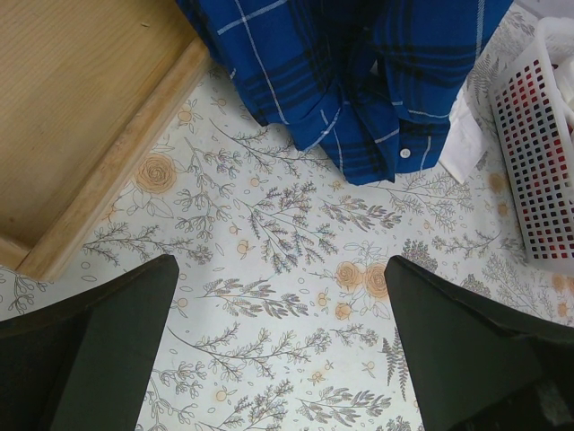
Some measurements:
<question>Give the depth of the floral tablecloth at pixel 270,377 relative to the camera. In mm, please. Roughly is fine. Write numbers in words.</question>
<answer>three hundred twenty-eight millimetres</answer>
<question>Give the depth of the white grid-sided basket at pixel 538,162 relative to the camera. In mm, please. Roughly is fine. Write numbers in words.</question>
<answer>four hundred forty-two millimetres</answer>
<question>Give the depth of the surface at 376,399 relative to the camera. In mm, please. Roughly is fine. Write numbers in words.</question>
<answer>three hundred sixty-five millimetres</answer>
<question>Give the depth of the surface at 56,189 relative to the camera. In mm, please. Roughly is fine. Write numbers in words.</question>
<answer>two hundred eighty-five millimetres</answer>
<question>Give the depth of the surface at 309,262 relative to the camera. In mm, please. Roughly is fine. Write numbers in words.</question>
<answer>three hundred sixty-four millimetres</answer>
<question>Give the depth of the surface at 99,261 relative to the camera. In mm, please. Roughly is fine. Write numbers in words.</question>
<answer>two hundred ninety-one millimetres</answer>
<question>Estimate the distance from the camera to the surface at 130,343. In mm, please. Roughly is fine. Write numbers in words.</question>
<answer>one hundred seven millimetres</answer>
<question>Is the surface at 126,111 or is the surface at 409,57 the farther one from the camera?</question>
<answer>the surface at 126,111</answer>
